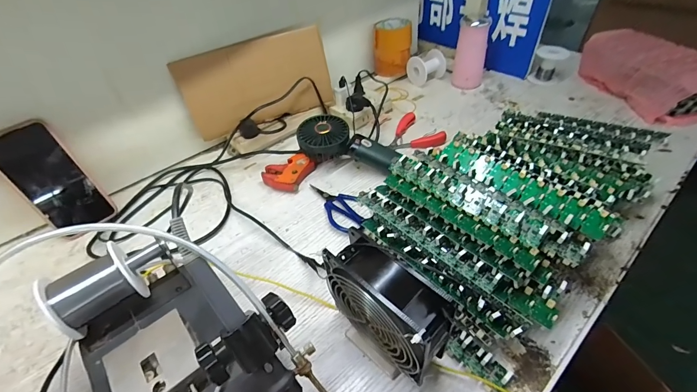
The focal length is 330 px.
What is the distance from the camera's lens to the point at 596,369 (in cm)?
76.5

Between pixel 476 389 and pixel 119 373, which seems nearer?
pixel 119 373

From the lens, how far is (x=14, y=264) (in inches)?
18.59

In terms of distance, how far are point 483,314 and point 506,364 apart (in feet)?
0.182

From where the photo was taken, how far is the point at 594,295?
1.243 feet

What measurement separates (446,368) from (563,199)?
224 mm

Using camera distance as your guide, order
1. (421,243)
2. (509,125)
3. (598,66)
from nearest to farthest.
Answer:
(421,243) < (509,125) < (598,66)

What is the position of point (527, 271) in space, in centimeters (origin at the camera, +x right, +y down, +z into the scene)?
(17.9, 7.6, 33.1)

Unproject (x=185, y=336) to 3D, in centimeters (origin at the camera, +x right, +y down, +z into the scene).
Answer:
(-14.1, 12.2, 29.0)

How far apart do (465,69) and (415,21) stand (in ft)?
0.683

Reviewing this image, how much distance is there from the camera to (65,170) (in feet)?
1.618

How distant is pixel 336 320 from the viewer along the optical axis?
0.385m

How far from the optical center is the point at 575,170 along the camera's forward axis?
0.445 meters

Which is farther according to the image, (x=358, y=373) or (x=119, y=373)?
(x=358, y=373)

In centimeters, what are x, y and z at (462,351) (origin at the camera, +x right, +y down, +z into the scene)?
(11.8, 16.0, 34.2)

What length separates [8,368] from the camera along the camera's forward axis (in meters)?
0.380

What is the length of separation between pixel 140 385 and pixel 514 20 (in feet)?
2.738

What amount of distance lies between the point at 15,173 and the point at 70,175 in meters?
0.058

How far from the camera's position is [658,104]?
0.571m

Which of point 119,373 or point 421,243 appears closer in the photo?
point 119,373

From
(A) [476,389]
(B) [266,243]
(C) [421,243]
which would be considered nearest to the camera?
(A) [476,389]

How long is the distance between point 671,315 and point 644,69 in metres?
1.194

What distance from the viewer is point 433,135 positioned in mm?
598
